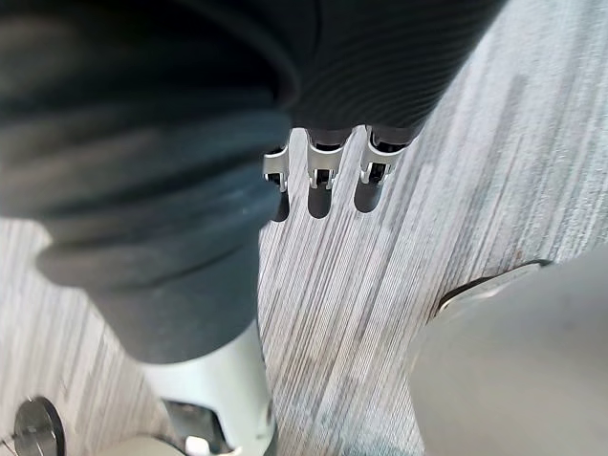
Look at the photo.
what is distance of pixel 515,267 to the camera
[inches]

about 18.2 in

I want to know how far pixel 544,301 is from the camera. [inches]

about 5.7 in

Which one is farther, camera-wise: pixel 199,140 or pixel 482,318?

pixel 482,318

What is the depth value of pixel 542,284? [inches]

about 6.1 in

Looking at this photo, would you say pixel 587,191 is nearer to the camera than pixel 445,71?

no

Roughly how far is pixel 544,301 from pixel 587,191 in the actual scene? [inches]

about 16.7 in

